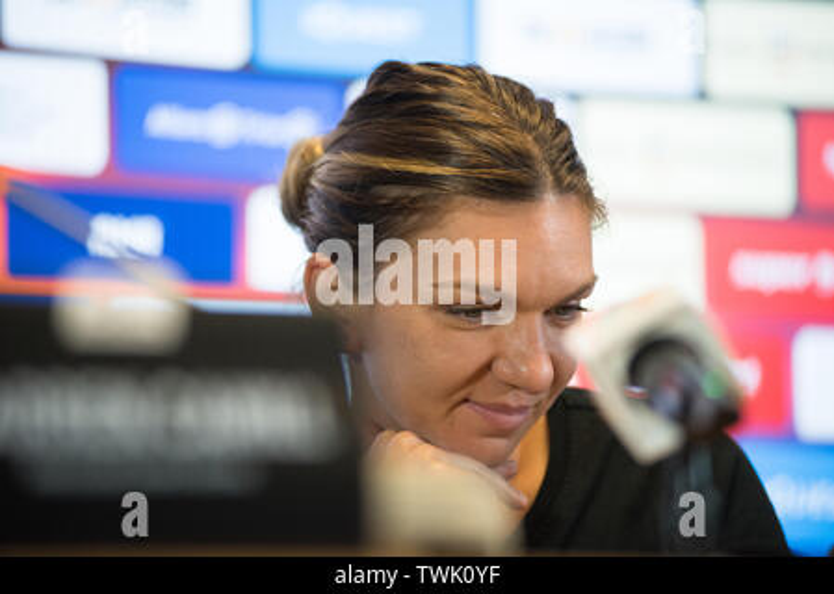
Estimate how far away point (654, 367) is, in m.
1.82
